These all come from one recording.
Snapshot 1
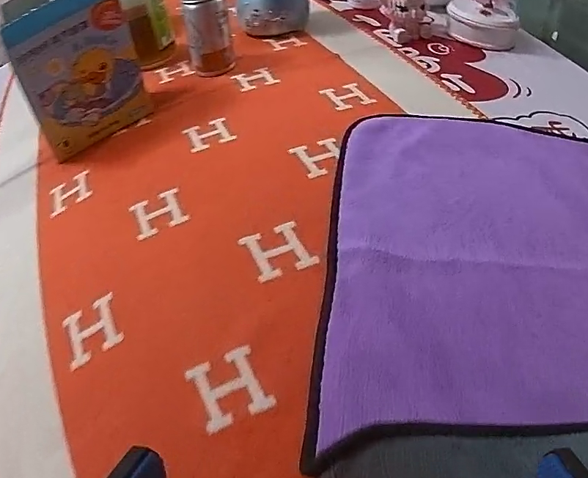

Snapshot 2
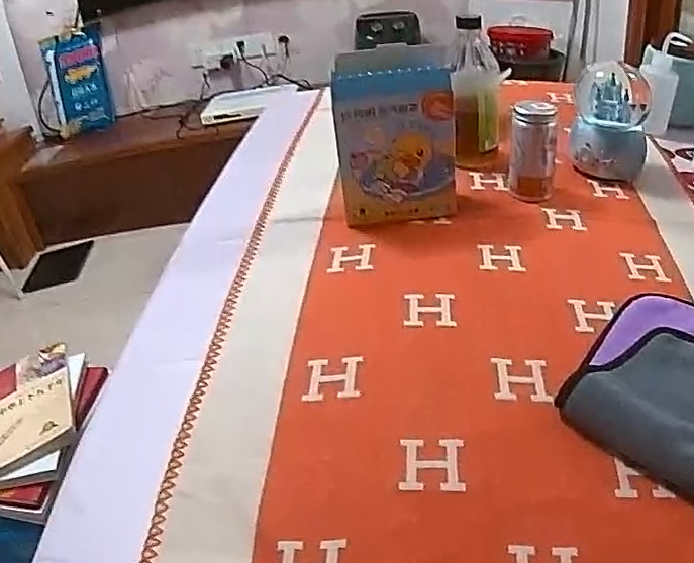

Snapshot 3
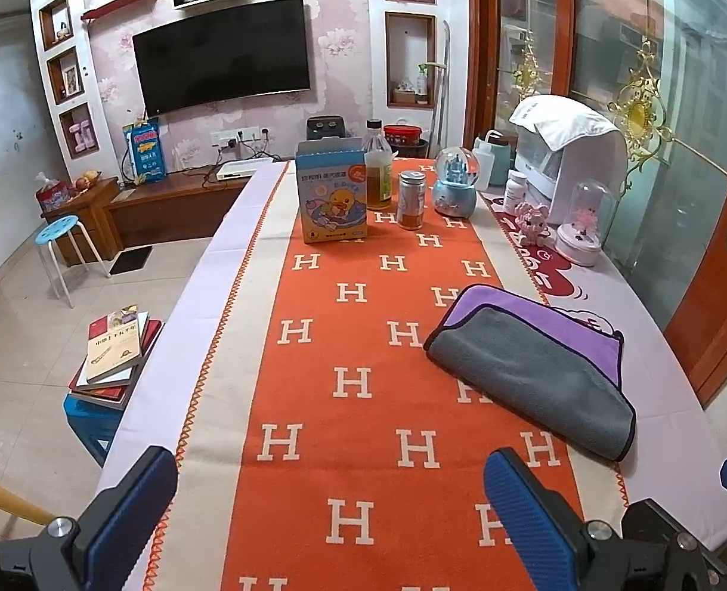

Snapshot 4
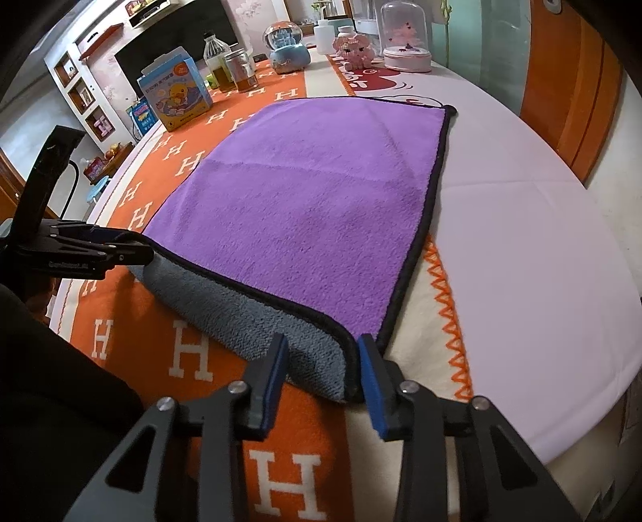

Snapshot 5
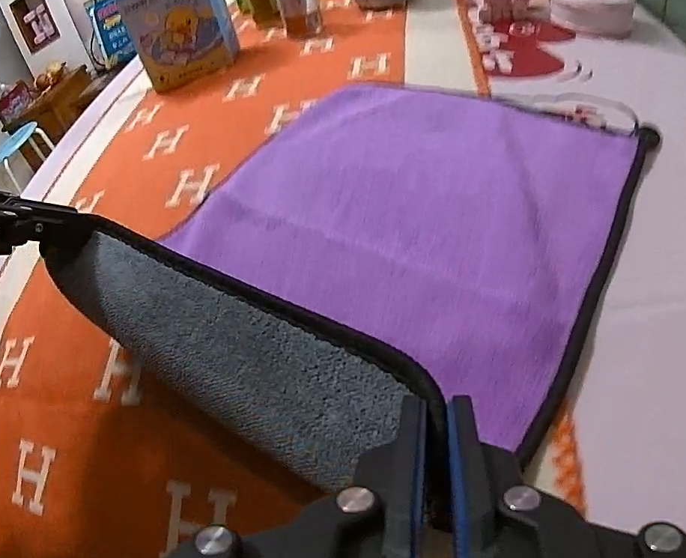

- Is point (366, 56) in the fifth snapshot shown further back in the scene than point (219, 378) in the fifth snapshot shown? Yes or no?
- Yes.
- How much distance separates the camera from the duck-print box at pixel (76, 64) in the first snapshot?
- Around 39.4 cm.
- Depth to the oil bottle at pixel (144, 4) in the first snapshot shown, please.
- Around 50.2 cm.
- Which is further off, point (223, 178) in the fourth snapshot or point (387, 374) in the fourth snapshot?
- Point (223, 178) in the fourth snapshot.
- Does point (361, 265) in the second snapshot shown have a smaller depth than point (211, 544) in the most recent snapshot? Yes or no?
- No.
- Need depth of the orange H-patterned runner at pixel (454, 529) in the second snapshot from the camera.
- Around 37.0 cm.
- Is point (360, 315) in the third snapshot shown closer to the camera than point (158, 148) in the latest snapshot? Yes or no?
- No.
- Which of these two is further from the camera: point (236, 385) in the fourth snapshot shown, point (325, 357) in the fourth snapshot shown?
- Point (325, 357) in the fourth snapshot shown.
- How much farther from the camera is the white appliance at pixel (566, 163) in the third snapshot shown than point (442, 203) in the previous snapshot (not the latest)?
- 50.5 cm.
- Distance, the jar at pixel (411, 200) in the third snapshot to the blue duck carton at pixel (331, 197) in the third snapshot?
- Around 16.2 cm.
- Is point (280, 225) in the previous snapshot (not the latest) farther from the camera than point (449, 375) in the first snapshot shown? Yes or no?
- No.
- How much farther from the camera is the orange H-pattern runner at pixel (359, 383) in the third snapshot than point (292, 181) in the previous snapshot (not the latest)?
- 22.4 cm.
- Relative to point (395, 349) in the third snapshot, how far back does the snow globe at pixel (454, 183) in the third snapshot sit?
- Around 27.3 cm.
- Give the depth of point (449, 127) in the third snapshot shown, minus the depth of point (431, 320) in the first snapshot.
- 168.7 cm.
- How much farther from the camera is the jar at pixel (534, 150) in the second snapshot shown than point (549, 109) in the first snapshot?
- 22.3 cm.
